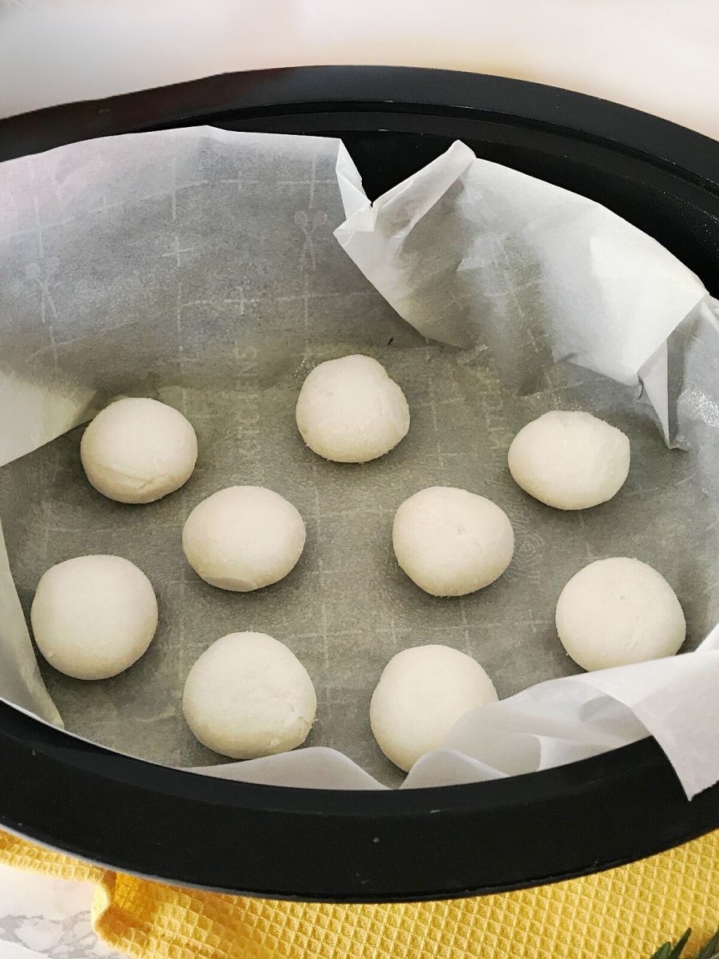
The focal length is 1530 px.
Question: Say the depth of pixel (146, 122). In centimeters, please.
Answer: 62.4

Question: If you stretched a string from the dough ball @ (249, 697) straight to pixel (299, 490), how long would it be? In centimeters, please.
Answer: 11.5

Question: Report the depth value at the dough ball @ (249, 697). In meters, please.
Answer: 0.582

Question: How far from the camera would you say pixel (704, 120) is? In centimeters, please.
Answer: 65.9

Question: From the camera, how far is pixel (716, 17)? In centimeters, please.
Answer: 63.6

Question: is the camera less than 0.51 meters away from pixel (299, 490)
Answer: No.

